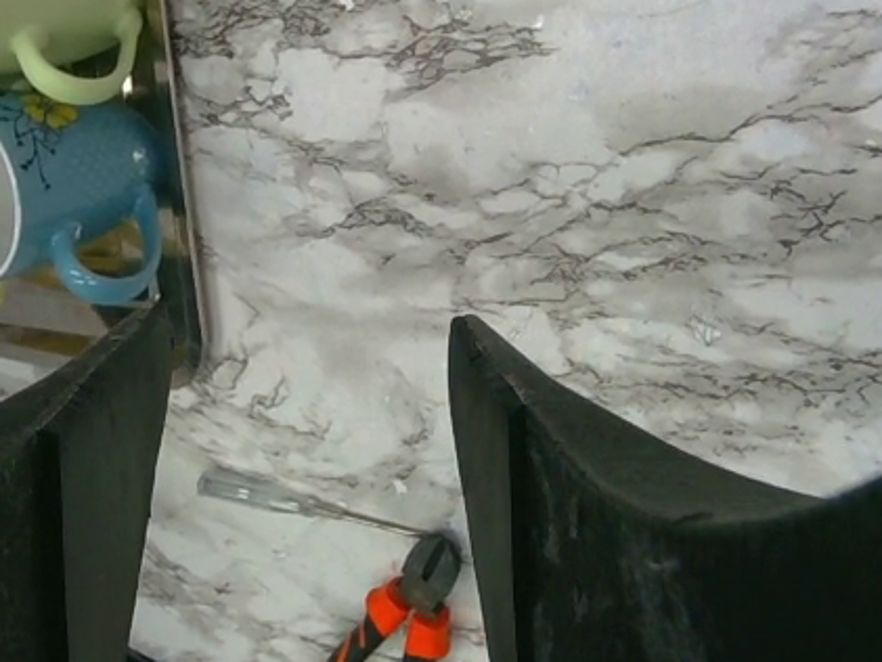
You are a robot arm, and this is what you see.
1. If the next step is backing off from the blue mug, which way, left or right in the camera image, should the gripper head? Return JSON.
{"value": "right"}
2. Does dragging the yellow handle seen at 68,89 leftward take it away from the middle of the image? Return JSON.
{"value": "yes"}
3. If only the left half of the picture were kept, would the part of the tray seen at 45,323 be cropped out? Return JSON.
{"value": "no"}
